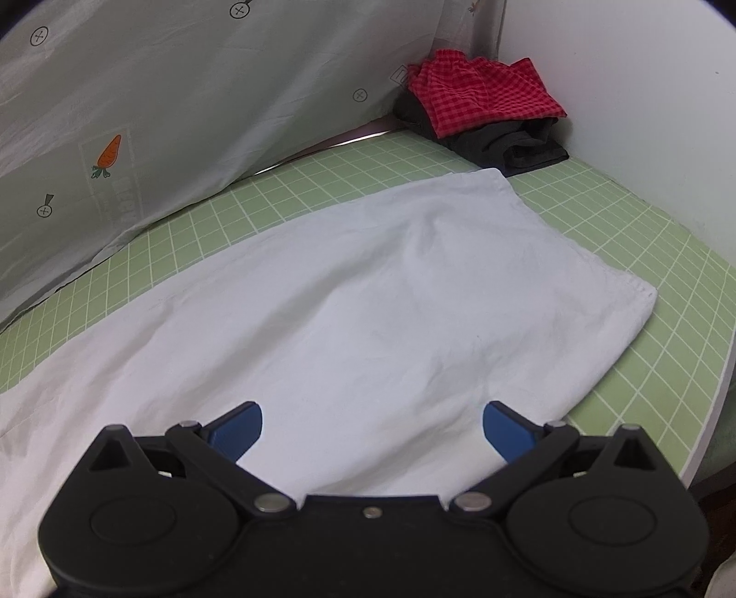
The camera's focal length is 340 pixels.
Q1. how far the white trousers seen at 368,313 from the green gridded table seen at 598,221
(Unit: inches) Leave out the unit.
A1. 14.4

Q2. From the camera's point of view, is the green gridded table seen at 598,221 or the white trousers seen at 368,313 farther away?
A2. green gridded table

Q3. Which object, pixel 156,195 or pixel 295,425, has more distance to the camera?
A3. pixel 156,195

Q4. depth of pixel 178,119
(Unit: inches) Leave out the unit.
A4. 14.1

